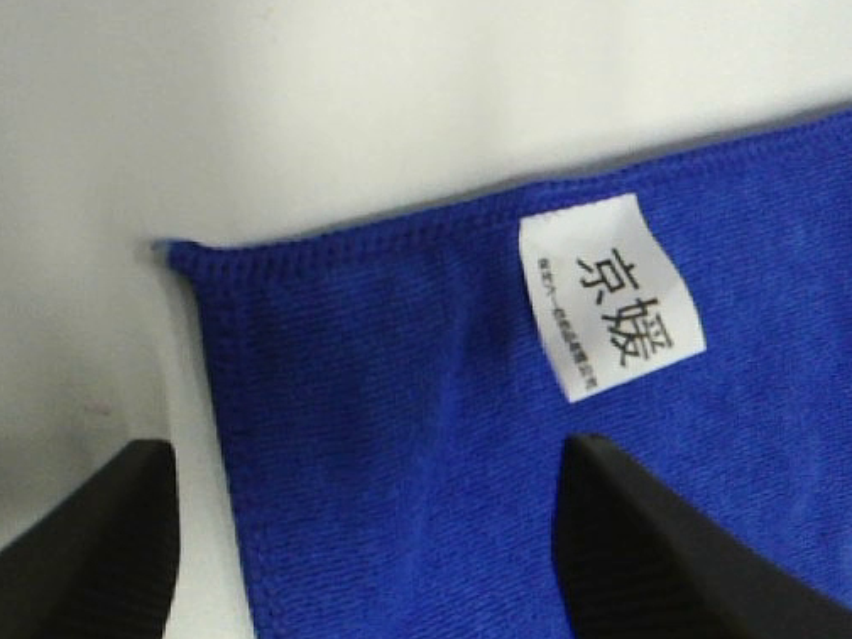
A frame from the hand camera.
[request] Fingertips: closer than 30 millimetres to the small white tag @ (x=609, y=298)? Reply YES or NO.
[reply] NO
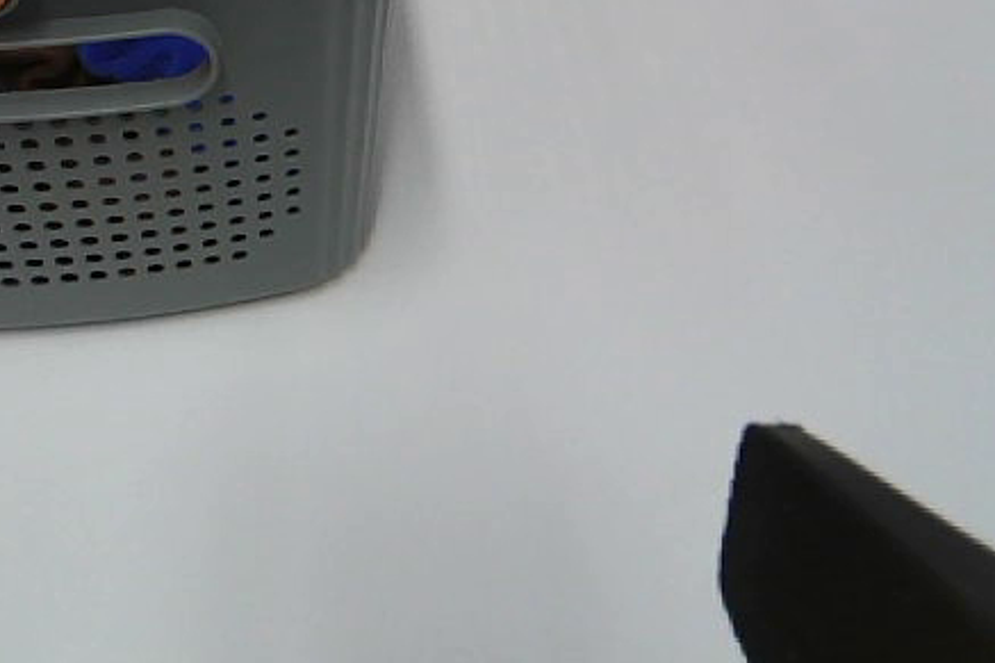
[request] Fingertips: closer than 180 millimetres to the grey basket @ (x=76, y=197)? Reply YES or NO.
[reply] NO
